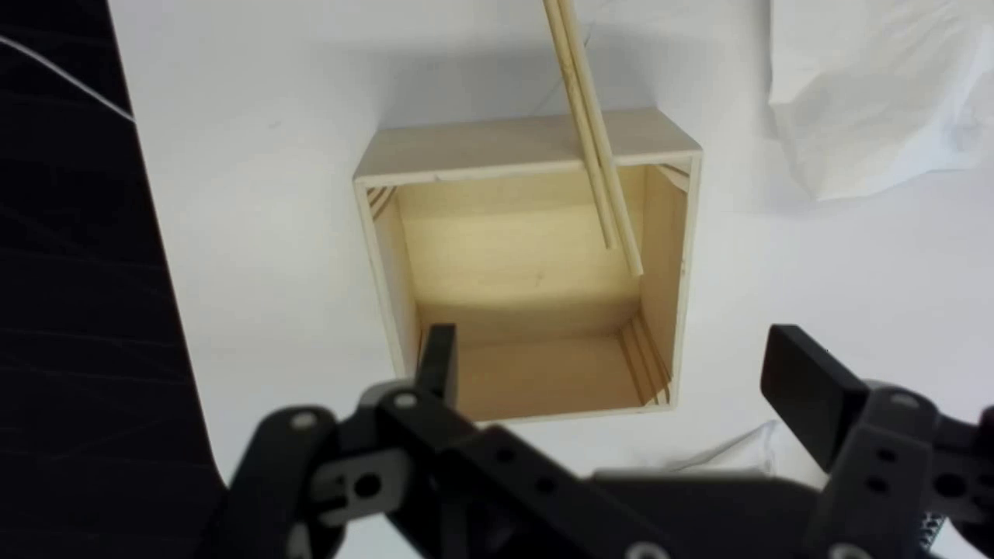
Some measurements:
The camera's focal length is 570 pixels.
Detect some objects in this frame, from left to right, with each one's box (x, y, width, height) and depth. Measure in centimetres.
1. wooden box: [354, 109, 346, 311]; 27.9 cm
2. white plastic bag: [769, 0, 225, 200]; 23.4 cm

